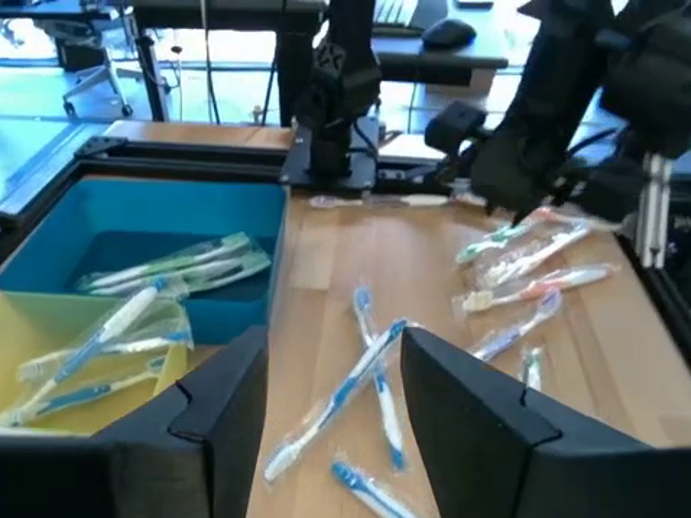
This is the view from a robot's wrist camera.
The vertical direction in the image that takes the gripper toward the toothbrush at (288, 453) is down.
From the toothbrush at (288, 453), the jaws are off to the right as seen in the photo.
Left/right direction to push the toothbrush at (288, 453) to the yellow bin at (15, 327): left.
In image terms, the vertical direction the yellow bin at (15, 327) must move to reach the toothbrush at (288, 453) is down.
